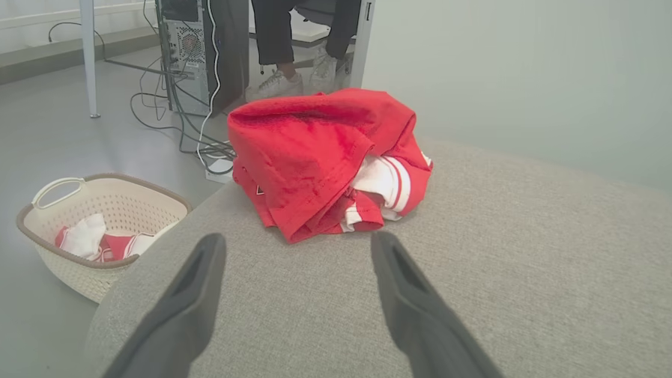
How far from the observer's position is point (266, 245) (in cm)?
31.8

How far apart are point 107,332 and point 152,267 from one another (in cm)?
6.5

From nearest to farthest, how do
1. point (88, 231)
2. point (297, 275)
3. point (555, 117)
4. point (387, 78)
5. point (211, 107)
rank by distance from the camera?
1. point (297, 275)
2. point (88, 231)
3. point (555, 117)
4. point (387, 78)
5. point (211, 107)

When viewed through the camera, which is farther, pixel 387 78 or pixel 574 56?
pixel 387 78

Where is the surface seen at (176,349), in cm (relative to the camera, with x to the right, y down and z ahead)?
(-3.1, 3.1, 6.6)

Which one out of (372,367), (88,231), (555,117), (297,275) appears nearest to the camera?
(372,367)

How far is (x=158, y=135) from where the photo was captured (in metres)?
1.365

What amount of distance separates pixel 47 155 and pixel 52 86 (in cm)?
83.6

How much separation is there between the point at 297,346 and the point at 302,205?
0.384ft

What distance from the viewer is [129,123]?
142.3 centimetres

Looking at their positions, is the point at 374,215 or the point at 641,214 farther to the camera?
the point at 641,214

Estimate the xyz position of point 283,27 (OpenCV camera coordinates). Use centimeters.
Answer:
(-22.5, -68.5, 160.1)

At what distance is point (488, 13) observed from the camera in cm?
75.1

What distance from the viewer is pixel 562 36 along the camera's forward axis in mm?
722

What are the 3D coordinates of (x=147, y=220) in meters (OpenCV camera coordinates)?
(-0.427, 0.071, 0.799)

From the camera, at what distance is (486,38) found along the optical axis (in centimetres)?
77.1

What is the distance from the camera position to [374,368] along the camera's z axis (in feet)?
0.767

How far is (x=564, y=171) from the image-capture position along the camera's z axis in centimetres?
50.1

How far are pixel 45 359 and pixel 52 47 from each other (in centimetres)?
219.1

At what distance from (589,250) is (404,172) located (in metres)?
0.177

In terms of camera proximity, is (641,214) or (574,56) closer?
(641,214)

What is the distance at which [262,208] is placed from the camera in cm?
34.2

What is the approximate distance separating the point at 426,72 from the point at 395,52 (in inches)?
3.29
